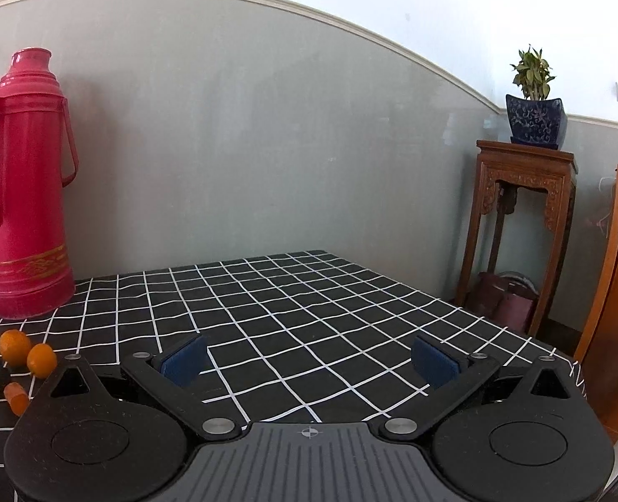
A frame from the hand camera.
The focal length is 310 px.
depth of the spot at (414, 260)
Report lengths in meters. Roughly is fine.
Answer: 0.89 meters.
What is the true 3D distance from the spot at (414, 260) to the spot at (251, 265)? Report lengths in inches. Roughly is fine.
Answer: 21 inches.
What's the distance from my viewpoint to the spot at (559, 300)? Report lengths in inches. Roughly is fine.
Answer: 37 inches.
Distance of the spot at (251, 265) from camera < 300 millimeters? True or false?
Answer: False.
